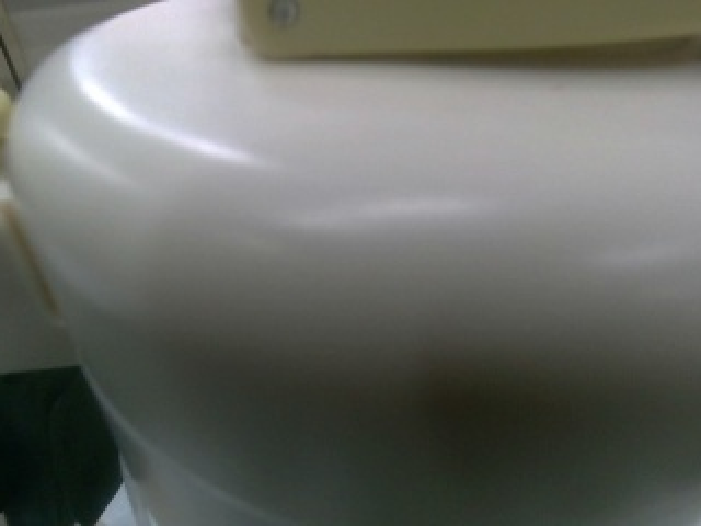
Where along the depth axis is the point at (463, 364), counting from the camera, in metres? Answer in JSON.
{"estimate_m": 0.046}
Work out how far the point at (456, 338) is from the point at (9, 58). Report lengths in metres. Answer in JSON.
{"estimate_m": 1.423}
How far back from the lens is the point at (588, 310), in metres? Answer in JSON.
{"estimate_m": 0.046}
